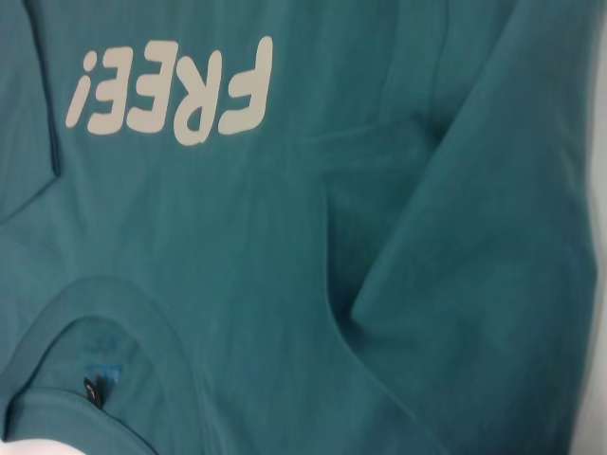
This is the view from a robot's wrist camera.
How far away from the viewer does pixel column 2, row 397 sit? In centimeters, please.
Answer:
Roughly 38.7 cm.
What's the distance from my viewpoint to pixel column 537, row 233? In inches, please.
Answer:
Roughly 7.9 in.
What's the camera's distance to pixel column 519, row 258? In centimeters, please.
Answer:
Roughly 20.2 cm.
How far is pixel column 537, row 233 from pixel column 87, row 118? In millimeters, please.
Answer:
Roughly 291 mm.
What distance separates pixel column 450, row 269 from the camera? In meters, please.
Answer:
Roughly 0.214 m.
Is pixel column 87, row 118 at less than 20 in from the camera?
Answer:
Yes.
